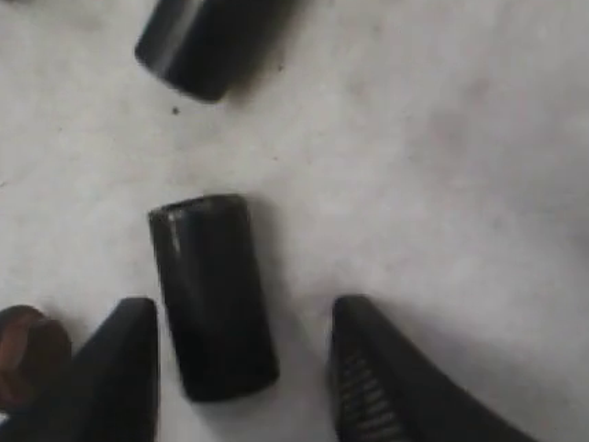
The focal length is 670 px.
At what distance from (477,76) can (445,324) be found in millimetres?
42

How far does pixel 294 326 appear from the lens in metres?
0.125

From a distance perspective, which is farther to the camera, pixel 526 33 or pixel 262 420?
pixel 262 420

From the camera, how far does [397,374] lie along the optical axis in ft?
0.301

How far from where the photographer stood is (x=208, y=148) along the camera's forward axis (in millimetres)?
123

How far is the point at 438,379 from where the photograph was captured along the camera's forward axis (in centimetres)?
9.2

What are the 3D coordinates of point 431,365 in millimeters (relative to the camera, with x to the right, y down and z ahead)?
(18, 19, 95)

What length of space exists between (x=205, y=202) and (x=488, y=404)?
5.8 cm

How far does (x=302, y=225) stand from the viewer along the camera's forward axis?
0.121 meters

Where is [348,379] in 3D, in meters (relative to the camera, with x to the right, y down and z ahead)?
(0.008, 0.025, 0.111)

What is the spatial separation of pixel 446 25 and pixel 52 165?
0.080 m

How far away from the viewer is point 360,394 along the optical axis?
10.3cm

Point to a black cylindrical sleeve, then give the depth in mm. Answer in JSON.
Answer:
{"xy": [210, 291], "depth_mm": 111}

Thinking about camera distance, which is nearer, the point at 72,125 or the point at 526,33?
the point at 526,33

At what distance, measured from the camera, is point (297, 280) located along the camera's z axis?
0.403 feet

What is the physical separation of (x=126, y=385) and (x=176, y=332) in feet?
0.076

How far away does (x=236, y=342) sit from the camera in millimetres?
114
